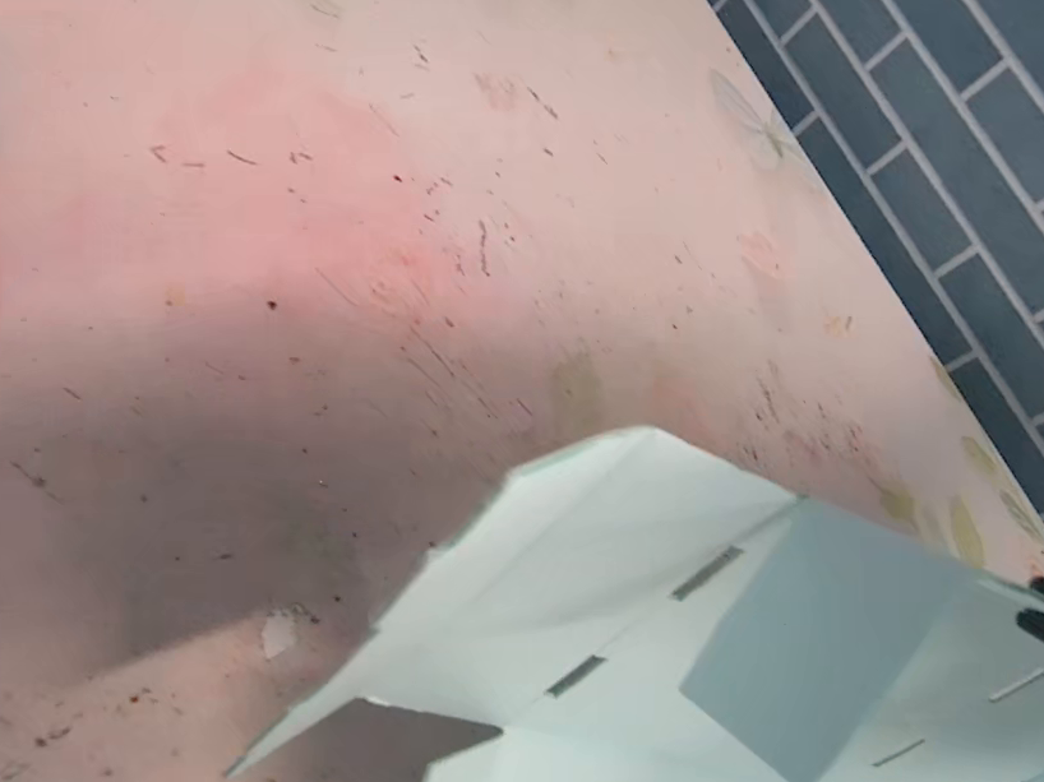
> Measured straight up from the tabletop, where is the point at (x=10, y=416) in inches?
0.0 inches.
